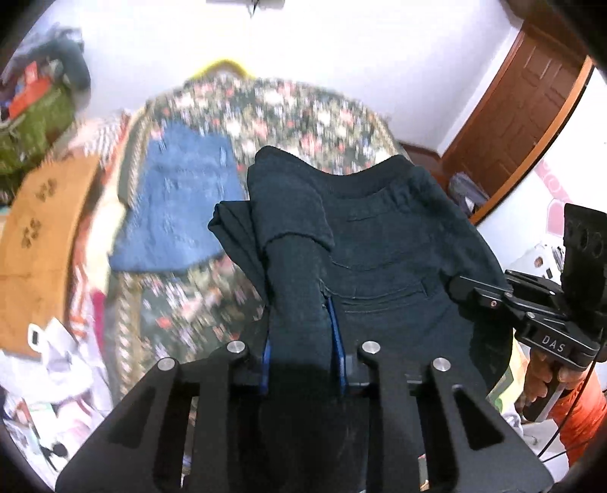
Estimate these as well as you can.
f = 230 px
Distance (pixel (335, 145), the floral bedspread at (288, 113)): 17.4 centimetres
Distance (pixel (246, 62), pixel (359, 125)): 96.3 centimetres
Distance (pixel (439, 104), pixel (182, 310)): 233.0 centimetres
